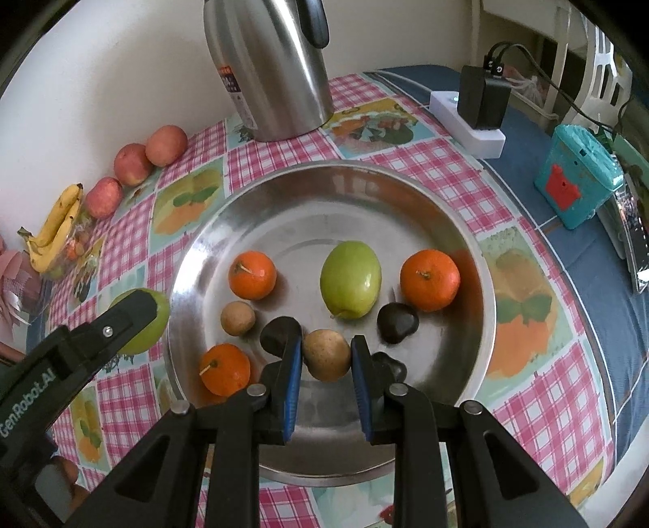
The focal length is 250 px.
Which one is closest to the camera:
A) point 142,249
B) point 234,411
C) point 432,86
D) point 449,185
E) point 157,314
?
point 234,411

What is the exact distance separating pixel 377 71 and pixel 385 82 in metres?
0.048

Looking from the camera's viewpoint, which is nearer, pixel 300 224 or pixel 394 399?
pixel 394 399

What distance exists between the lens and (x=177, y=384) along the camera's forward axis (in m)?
0.141

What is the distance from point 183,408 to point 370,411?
0.059 m

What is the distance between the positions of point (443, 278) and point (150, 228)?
32.4cm

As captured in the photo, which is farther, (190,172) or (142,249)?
(190,172)

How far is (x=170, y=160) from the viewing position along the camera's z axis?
30.9 centimetres

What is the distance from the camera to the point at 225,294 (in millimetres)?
196

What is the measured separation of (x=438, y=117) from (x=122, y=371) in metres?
0.475

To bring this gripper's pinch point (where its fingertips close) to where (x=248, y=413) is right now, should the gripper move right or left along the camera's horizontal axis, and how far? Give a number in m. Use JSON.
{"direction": "left", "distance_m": 0.023}

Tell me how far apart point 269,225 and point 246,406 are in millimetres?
172

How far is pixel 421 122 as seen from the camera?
242mm

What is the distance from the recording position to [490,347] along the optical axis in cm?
11.4

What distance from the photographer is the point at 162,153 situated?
290mm

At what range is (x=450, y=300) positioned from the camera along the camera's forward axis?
5.42 inches

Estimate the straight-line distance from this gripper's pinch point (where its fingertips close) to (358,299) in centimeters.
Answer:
3.5

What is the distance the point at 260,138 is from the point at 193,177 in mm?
102

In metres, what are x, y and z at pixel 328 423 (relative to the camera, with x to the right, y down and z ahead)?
(0.003, 0.095, 0.144)

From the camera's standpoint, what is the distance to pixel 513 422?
0.373 ft

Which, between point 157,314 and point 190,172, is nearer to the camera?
point 157,314

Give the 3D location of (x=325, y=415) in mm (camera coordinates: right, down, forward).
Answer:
(1, 90, 147)

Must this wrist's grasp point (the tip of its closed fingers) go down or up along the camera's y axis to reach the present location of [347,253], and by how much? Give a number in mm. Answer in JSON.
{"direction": "up", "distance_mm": 53}

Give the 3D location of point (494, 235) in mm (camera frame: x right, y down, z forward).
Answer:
(144, -37, 172)

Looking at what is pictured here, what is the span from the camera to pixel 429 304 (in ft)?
0.461

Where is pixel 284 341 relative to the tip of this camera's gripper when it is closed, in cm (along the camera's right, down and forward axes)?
(-2.5, 0.2, 2.1)

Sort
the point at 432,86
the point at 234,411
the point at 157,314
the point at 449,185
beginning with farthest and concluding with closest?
the point at 432,86
the point at 449,185
the point at 157,314
the point at 234,411
